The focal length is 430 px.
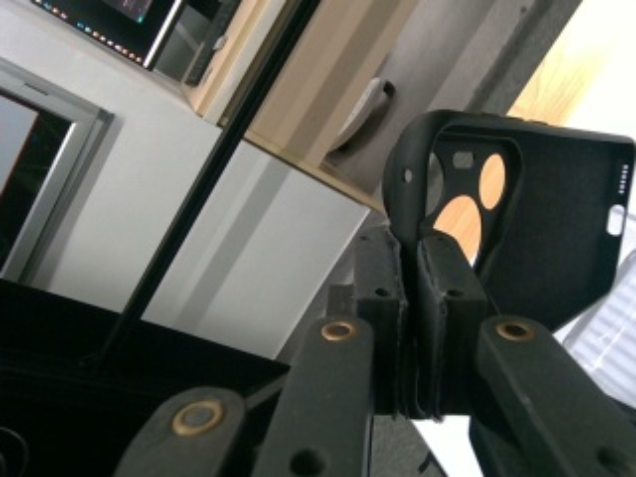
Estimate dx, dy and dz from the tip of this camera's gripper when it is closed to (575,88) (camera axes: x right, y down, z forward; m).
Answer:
(0.233, -0.155, 0.288)

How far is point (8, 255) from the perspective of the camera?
1218 mm

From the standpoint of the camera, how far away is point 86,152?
117.0 cm

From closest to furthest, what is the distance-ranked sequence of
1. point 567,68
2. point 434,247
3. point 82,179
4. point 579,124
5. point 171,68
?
point 434,247
point 579,124
point 567,68
point 82,179
point 171,68

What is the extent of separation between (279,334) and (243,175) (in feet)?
2.112

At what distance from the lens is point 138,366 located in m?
1.204

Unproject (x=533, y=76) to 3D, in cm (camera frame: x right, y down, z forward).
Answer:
(23.6, -17.8, 45.0)

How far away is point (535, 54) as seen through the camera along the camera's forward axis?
1288 mm

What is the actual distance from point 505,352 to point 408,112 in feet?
5.874

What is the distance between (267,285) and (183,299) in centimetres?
27.6

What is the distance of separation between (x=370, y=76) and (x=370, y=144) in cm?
51.4

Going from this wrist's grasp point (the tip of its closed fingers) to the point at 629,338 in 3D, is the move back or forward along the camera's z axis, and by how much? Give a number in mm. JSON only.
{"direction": "forward", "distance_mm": 156}

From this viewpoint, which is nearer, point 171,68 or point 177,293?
point 177,293

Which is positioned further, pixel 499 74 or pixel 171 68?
pixel 171 68

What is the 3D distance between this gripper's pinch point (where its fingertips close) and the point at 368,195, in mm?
1564

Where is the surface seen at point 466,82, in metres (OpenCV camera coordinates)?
(0.537, -0.565, 1.512)

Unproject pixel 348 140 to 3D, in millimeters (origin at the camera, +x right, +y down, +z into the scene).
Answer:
(149, -464, 2031)

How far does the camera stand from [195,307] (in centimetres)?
148.2

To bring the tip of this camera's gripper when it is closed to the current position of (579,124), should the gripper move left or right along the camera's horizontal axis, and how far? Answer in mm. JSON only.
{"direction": "right", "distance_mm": 212}

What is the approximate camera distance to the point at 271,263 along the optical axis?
150.3 centimetres

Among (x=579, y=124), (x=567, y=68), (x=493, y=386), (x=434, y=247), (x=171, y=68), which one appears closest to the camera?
(x=493, y=386)

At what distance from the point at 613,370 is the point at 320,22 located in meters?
1.234

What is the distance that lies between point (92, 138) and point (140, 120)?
0.408 feet

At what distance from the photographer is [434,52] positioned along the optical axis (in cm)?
174.6

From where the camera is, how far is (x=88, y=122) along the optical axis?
44.98 inches

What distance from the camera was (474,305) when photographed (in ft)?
0.240
